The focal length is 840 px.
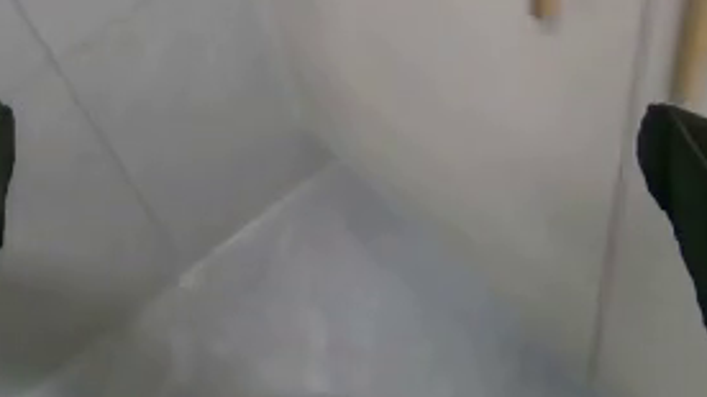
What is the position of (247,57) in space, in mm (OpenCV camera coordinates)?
(-117, -154, 900)

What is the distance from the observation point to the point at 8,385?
3.090 ft

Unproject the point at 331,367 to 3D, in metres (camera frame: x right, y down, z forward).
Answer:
(-0.027, 0.188, 0.954)

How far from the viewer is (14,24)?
0.676 meters

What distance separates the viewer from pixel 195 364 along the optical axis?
97.6 cm

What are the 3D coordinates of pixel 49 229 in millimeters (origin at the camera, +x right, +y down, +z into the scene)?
(-317, 32, 851)

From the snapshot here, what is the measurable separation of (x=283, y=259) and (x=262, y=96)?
21.2 centimetres

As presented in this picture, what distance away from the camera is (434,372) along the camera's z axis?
0.938m

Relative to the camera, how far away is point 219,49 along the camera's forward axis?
868mm

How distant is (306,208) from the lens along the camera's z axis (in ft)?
3.525

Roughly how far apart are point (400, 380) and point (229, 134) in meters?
0.334

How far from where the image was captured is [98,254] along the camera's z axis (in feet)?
3.025

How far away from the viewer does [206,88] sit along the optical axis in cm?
89.0

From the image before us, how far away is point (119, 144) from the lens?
86.0 centimetres

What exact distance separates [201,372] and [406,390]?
0.235 metres

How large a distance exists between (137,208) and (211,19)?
23.4cm
